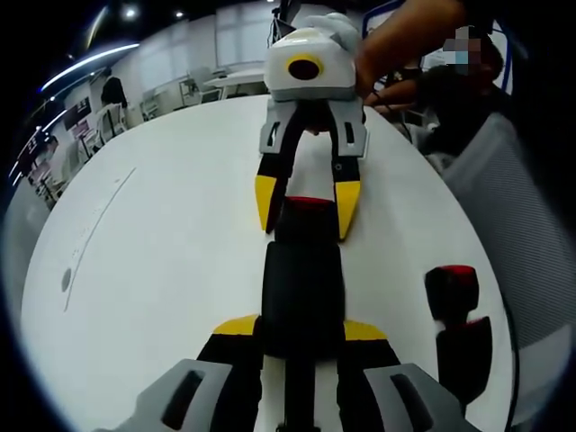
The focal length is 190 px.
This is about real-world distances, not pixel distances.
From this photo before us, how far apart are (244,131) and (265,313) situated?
327 millimetres

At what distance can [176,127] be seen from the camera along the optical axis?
382 millimetres

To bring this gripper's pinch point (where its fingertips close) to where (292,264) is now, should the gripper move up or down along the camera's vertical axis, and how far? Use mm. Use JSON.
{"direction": "up", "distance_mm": 36}

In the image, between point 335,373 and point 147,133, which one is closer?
point 335,373

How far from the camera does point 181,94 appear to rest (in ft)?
8.808

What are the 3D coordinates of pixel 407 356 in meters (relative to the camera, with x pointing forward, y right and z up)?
(0.103, 0.085, -0.098)

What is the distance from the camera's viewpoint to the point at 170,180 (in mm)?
229

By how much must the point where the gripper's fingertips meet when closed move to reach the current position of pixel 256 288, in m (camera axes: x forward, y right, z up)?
(0.025, -0.035, 0.012)

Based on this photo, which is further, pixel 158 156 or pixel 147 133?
pixel 147 133

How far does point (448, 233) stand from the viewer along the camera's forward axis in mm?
176

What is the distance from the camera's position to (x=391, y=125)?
37.9 cm

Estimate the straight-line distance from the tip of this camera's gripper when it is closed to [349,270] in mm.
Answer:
59

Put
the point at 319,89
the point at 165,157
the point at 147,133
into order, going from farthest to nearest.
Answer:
1. the point at 147,133
2. the point at 165,157
3. the point at 319,89

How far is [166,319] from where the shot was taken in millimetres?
118

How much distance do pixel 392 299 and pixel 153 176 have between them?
361 millimetres

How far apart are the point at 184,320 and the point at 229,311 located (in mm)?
40

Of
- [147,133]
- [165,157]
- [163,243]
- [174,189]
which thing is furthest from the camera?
[147,133]

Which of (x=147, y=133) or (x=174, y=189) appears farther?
(x=147, y=133)

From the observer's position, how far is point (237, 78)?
1.266 metres

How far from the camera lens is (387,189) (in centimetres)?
21.8

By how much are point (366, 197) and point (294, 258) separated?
0.130m

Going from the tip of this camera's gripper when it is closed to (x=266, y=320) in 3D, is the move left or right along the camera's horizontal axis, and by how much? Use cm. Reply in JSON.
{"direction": "left", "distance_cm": 2.1}

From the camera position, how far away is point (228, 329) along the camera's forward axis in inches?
3.28

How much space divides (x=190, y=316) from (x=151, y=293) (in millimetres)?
50

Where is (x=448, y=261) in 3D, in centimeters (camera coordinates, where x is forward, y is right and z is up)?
(15.3, 16.3, -3.5)

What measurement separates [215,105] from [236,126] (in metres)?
0.275

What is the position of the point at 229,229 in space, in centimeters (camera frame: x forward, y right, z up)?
(17.5, -6.5, -0.1)
